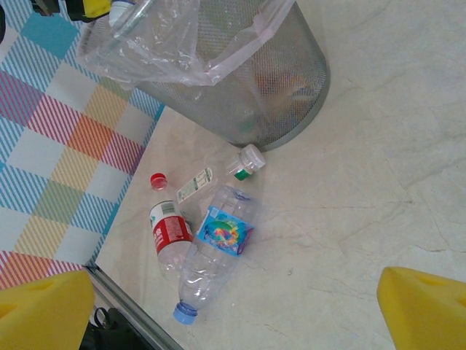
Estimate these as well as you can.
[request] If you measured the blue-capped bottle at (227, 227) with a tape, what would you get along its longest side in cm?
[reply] I'd say 19.9 centimeters.
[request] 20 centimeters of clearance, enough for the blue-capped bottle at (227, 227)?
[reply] Yes.
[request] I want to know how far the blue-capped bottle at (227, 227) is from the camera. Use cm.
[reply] Depth: 37.8 centimeters.
